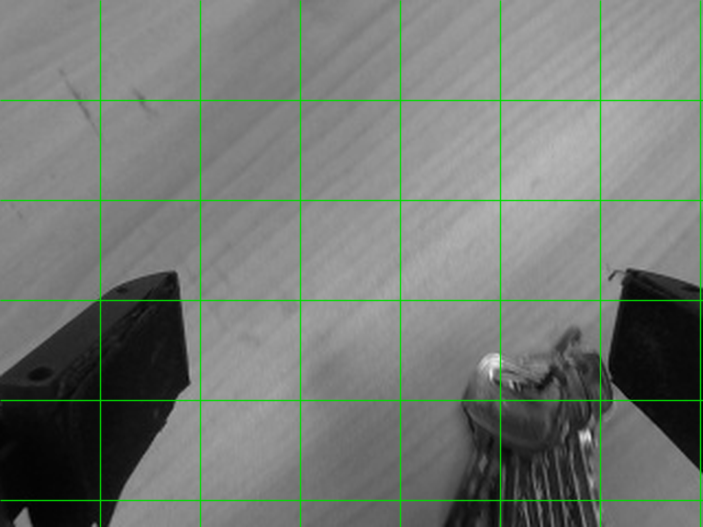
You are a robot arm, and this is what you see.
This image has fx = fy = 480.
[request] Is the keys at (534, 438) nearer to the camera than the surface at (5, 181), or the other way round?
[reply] The keys at (534, 438)
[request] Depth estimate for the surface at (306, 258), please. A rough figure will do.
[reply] 15 cm
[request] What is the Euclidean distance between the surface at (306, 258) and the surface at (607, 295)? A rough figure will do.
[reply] 9 cm
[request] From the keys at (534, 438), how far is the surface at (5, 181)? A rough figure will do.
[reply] 21 cm
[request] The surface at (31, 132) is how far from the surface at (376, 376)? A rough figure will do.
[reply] 17 cm
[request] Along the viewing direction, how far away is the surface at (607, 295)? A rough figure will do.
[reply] 14 cm
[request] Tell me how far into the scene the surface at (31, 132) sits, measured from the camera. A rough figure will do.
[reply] 19 cm
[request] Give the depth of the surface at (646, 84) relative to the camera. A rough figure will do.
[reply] 15 cm
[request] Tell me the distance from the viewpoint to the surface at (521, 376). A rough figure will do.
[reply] 13 cm
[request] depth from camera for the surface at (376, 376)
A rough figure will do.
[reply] 14 cm
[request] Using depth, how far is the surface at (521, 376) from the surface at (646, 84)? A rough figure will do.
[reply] 10 cm
